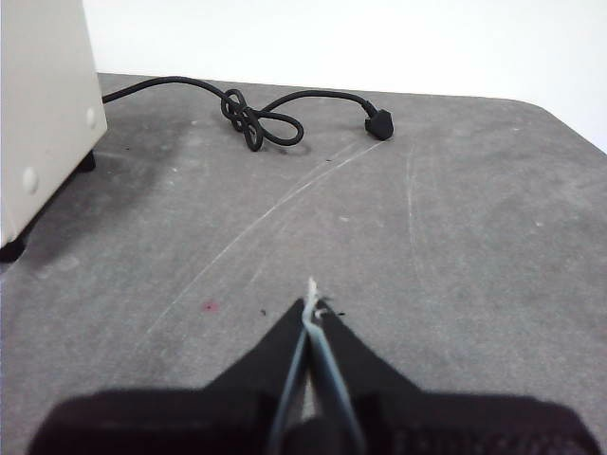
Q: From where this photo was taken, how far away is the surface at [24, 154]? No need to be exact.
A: Somewhere near 29 centimetres.
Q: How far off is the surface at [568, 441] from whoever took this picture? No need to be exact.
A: Around 5 centimetres.
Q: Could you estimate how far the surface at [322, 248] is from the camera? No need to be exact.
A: 35 centimetres from the camera.
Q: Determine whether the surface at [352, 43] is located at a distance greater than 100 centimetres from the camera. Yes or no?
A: No
